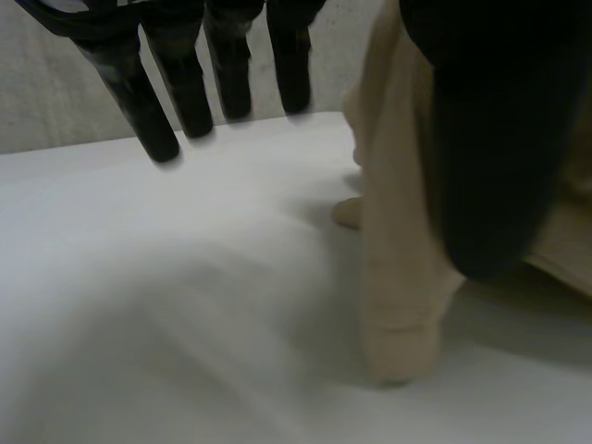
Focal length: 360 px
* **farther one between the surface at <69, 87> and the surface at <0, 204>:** the surface at <69, 87>
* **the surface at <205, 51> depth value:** 65 centimetres
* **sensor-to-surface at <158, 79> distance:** 61 centimetres
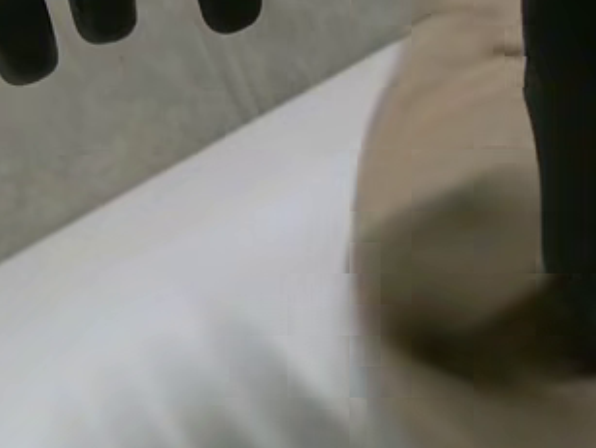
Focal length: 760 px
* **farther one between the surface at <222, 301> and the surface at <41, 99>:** the surface at <41, 99>
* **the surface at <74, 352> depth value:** 43 centimetres
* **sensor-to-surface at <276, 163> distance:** 55 centimetres
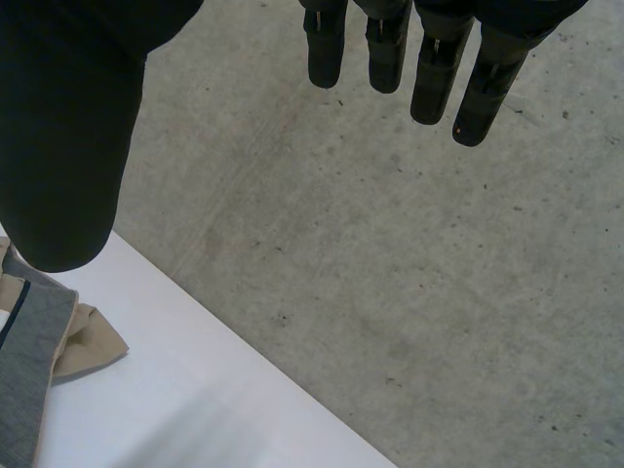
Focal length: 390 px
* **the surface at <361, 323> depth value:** 64 centimetres
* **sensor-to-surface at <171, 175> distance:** 70 centimetres
